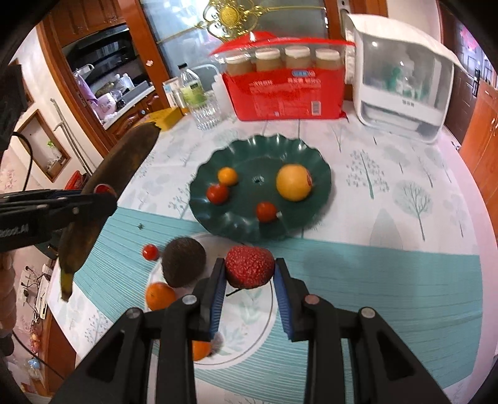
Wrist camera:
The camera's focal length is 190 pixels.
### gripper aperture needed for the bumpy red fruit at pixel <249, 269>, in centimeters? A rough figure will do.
3 centimetres.

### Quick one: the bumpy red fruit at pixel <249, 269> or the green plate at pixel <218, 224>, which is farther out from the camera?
The green plate.

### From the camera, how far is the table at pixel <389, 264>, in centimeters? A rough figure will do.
20 centimetres.

